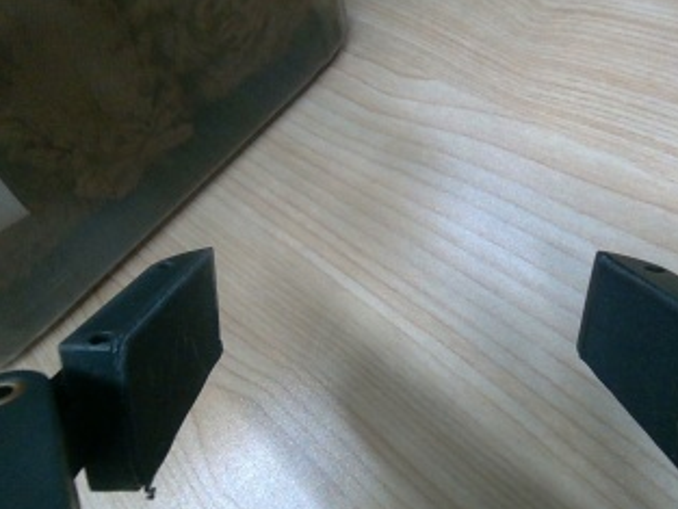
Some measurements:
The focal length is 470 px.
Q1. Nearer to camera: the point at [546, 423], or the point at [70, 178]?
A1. point at [546, 423]

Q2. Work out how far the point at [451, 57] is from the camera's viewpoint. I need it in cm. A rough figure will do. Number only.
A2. 17

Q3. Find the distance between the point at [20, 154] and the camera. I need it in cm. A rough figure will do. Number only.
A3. 12

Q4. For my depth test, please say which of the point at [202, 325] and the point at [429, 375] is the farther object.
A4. point at [429, 375]

